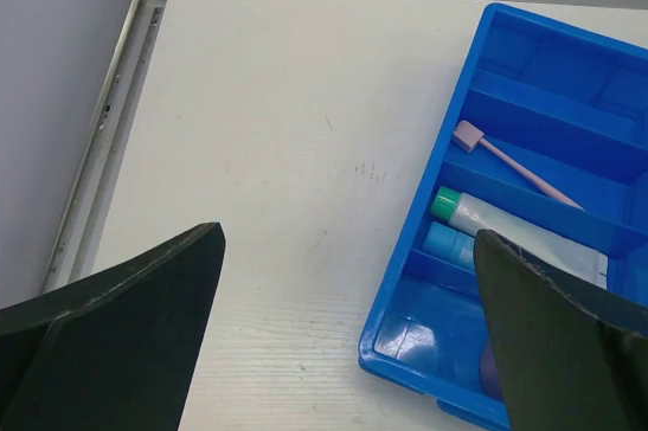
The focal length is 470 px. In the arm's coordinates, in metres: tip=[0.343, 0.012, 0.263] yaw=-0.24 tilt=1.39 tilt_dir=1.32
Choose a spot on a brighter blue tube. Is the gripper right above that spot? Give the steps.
Brighter blue tube: at (447, 243)
Going straight down, the gripper lands at: (338, 358)
Offset right in the picture ≈ 0.085 m
Offset up in the picture ≈ 0.086 m
Picture right, in the arm's axes = (cos(yaw), sin(yaw)) = (cos(-0.24), sin(-0.24)) = (0.971, -0.238)
Picture up, in the arm's axes = (-sin(yaw), cos(yaw)) = (0.238, 0.971)
Move = offset right · picture right + offset up · picture up = 0.085 · (0.971, -0.238) + 0.086 · (0.238, 0.971) = (0.103, 0.063) m
Goal = tip + move = (0.343, 0.012) + (0.103, 0.063) = (0.446, 0.075) m
Distance to move = √(0.103² + 0.063²) = 0.121 m
Lined up (within 0.02 m)? 0.121 ≥ 0.02, so no
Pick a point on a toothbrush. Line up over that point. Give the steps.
Toothbrush: at (513, 165)
Going straight down, the gripper lands at: (338, 358)
Offset right in the picture ≈ 0.159 m
Offset up in the picture ≈ 0.173 m
Picture right, in the arm's axes = (cos(yaw), sin(yaw)) = (cos(-0.24), sin(-0.24)) = (0.971, -0.238)
Picture up, in the arm's axes = (-sin(yaw), cos(yaw)) = (0.238, 0.971)
Move = offset right · picture right + offset up · picture up = 0.159 · (0.971, -0.238) + 0.173 · (0.238, 0.971) = (0.196, 0.130) m
Goal = tip + move = (0.343, 0.012) + (0.196, 0.130) = (0.539, 0.142) m
Distance to move = √(0.196² + 0.130²) = 0.235 m
Lined up before moving (within 0.02 m)? 0.235 ≥ 0.02, so no
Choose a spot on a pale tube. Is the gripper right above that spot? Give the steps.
Pale tube: at (525, 232)
Going straight down, the gripper lands at: (338, 358)
Offset right in the picture ≈ 0.154 m
Offset up in the picture ≈ 0.098 m
Picture right, in the arm's axes = (cos(yaw), sin(yaw)) = (cos(-0.24), sin(-0.24)) = (0.971, -0.238)
Picture up, in the arm's axes = (-sin(yaw), cos(yaw)) = (0.238, 0.971)
Move = offset right · picture right + offset up · picture up = 0.154 · (0.971, -0.238) + 0.098 · (0.238, 0.971) = (0.173, 0.059) m
Goal = tip + move = (0.343, 0.012) + (0.173, 0.059) = (0.516, 0.071) m
Distance to move = √(0.173² + 0.059²) = 0.183 m
Lined up (within 0.02 m)? 0.183 ≥ 0.02, so no
